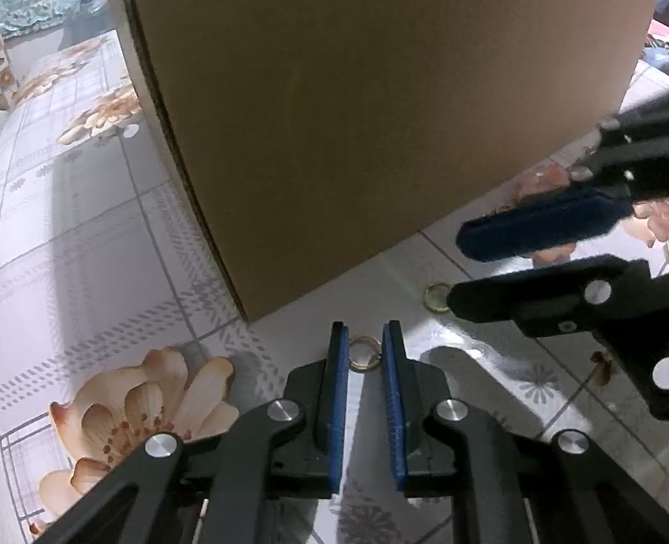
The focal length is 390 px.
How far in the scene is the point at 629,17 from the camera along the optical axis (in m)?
0.129

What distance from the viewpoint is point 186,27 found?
0.057 m

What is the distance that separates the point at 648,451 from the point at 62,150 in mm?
357

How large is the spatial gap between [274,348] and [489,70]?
115 millimetres

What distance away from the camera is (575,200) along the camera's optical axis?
0.094 m

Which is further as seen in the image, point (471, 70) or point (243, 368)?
point (243, 368)

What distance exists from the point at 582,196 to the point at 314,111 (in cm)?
7.7

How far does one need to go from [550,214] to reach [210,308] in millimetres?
118

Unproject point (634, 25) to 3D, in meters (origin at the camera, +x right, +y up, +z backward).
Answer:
(0.169, 0.137, -0.139)

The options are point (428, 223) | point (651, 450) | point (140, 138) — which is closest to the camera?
point (651, 450)

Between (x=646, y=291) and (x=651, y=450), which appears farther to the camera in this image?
(x=651, y=450)

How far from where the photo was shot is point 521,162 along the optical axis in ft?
0.551

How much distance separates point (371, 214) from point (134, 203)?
0.409 ft

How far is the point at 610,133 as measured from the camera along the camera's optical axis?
102 millimetres

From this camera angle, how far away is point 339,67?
3.11 inches

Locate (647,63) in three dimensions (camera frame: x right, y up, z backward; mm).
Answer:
(306, 200, -252)

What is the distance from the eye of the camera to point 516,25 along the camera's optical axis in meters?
0.096

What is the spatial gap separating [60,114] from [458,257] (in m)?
0.334

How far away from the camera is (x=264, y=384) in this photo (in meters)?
0.121

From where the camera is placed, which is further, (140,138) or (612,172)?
(140,138)

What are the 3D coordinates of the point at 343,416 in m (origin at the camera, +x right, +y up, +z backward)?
(0.002, -0.033, -0.086)

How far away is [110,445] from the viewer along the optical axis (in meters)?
0.105

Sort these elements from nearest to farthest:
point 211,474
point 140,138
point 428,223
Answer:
point 211,474, point 428,223, point 140,138
